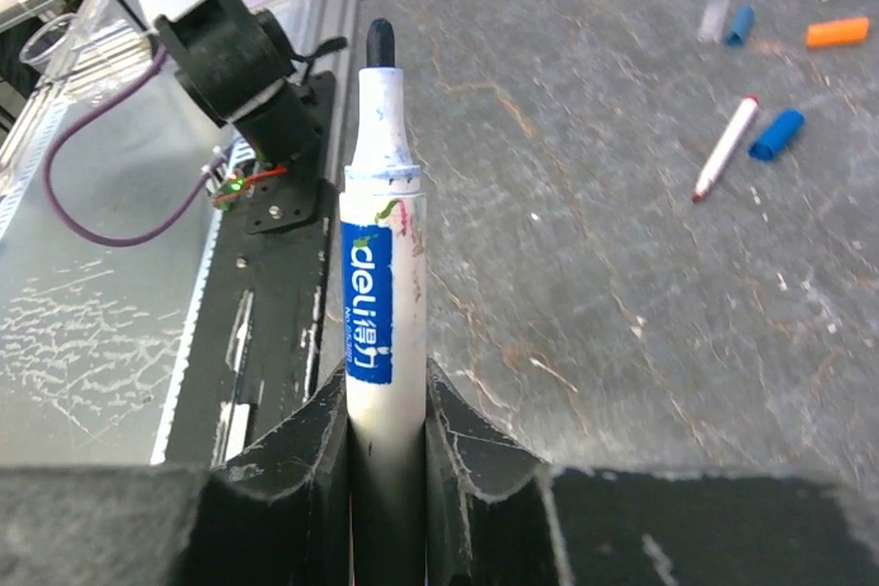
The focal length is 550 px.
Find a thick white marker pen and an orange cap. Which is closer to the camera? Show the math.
Thick white marker pen: pixel (384, 263), depth ≈ 8.9 cm
Orange cap: pixel (840, 32), depth ≈ 35.2 cm
Comparison: 8.9 < 35.2
Answer: thick white marker pen
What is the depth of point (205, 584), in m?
0.033
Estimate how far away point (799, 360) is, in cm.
27.5
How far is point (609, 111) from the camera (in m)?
0.404
